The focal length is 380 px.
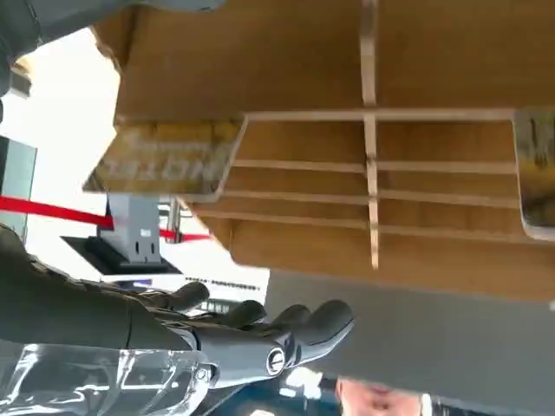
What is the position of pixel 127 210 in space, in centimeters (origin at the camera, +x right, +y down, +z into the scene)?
(-61.7, 0.9, 150.4)

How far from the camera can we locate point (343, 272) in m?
0.237

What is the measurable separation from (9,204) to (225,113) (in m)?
1.365

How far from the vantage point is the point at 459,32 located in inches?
4.67

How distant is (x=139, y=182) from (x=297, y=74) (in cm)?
6.6

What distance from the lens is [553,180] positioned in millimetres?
101

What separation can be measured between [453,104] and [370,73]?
0.027m

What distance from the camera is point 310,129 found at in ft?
0.523

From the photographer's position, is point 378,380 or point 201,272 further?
point 201,272

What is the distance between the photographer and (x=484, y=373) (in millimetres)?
341

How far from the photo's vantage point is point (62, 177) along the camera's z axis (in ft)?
11.084

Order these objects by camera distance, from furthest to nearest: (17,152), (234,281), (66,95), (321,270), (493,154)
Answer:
(234,281), (17,152), (66,95), (321,270), (493,154)

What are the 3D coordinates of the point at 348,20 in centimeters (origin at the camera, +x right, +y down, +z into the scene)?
(2.4, -6.4, 12.9)

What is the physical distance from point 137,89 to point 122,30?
0.027 meters

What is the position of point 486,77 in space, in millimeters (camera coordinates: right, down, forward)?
(61, -38, 114)

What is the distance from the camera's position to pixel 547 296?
0.207m

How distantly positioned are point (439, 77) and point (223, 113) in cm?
7.1

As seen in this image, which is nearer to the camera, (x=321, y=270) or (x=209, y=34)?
(x=209, y=34)

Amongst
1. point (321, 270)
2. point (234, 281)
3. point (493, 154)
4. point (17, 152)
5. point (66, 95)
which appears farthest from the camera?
point (234, 281)

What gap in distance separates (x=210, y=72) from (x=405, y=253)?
0.157 m

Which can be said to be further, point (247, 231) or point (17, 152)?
point (17, 152)

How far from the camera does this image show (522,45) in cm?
11.4

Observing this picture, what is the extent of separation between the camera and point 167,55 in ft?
0.479
